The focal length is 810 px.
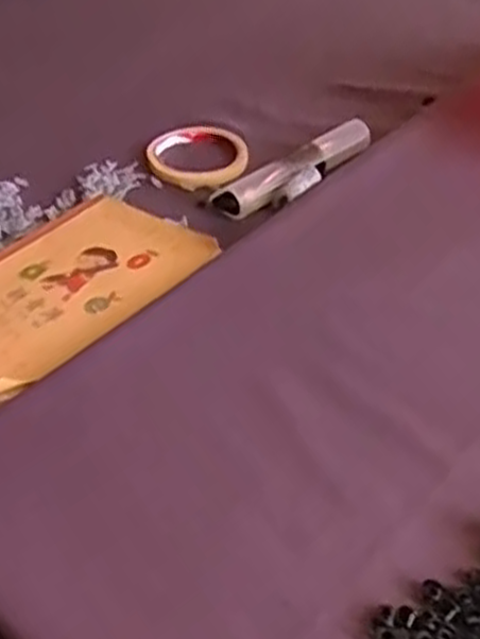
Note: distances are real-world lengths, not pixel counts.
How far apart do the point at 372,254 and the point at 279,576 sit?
0.887 ft

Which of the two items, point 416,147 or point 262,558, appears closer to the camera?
point 262,558

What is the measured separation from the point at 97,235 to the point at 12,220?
98mm

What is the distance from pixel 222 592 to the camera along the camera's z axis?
0.396 m

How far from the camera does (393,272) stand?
0.580 metres

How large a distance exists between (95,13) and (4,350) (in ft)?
2.204

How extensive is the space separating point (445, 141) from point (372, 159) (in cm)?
6.6

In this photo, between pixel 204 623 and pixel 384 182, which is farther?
pixel 384 182

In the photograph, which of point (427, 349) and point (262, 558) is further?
point (427, 349)

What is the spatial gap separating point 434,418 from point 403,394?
2.4 cm

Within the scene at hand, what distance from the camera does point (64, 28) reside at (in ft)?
3.418

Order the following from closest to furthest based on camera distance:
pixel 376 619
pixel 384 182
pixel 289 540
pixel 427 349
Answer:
pixel 376 619
pixel 289 540
pixel 427 349
pixel 384 182

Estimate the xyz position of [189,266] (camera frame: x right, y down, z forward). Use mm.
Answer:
(-38, -39, 620)

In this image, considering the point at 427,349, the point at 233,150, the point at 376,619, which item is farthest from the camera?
the point at 233,150

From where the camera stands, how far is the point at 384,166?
0.696 m

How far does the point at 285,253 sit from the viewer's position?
0.601 m

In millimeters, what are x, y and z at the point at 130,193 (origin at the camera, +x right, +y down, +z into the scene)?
(-99, -113, 740)

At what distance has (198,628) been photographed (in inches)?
14.95

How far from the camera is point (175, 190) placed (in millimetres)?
739

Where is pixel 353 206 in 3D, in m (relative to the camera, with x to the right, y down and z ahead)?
(0.089, -0.088, 0.649)

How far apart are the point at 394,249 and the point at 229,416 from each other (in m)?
0.200

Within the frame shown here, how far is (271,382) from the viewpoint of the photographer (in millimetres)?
498

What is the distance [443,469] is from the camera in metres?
0.448
